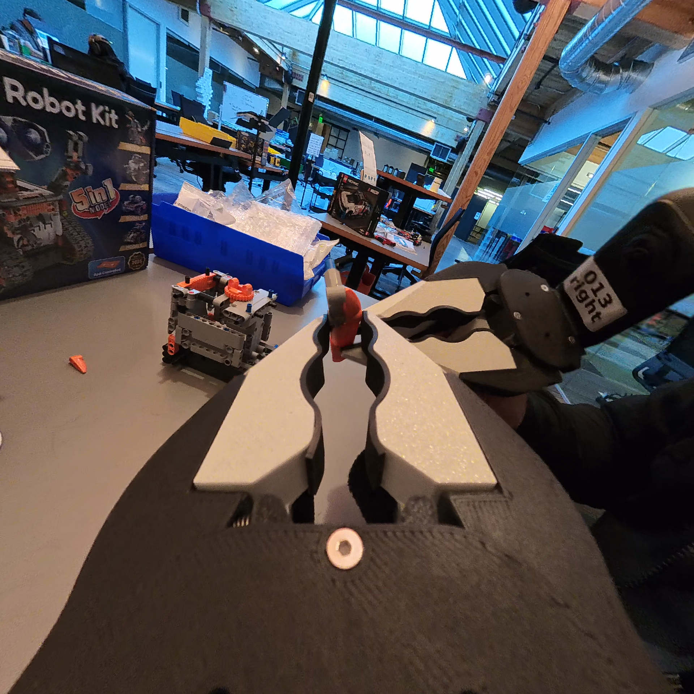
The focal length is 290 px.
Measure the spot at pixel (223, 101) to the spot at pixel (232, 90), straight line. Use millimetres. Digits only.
232
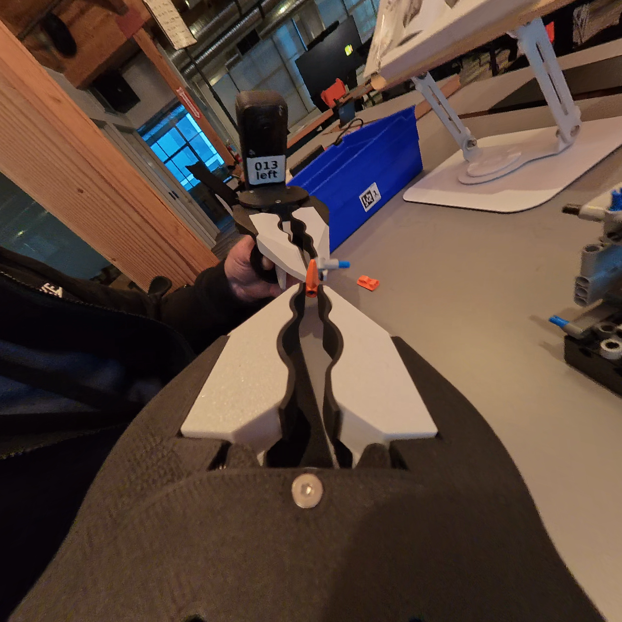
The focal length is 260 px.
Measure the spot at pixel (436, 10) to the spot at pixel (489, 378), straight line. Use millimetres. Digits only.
362
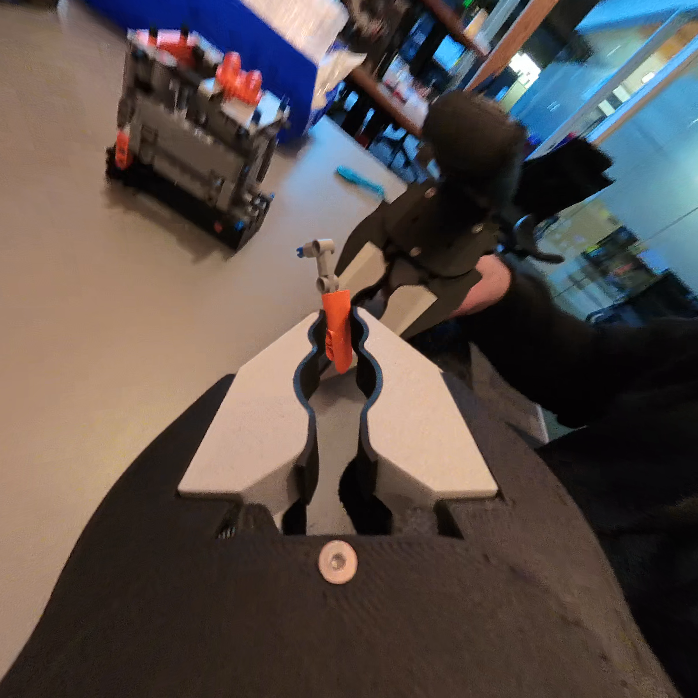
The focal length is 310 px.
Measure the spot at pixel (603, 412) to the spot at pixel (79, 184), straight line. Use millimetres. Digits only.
527
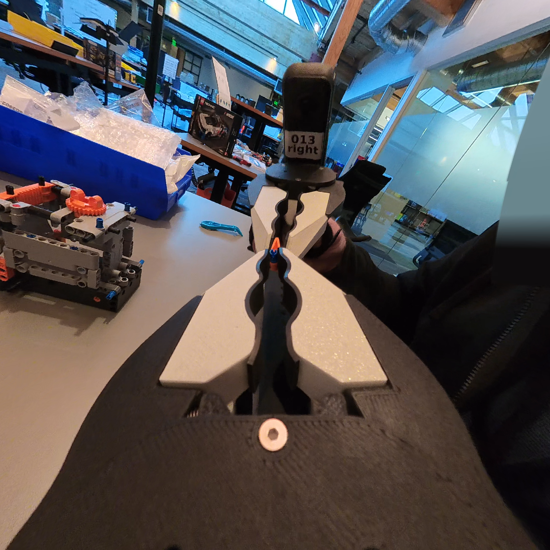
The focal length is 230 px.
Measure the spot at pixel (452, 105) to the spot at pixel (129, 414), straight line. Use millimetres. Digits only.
4493
